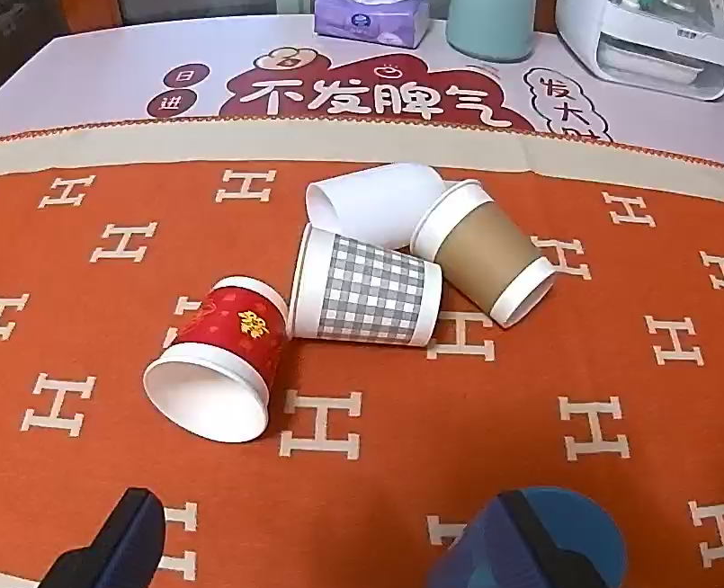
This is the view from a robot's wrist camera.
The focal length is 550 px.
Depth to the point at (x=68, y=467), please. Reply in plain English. Depth: 30.1 centimetres.
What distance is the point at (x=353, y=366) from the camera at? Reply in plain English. Looks like 36.3 centimetres.
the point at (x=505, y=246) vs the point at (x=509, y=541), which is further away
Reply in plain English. the point at (x=505, y=246)
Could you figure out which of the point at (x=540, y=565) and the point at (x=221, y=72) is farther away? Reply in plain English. The point at (x=221, y=72) is farther.
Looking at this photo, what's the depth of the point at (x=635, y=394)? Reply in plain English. About 35.7 centimetres from the camera.
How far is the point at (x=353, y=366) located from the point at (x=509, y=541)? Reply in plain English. It comes to 26.1 centimetres.
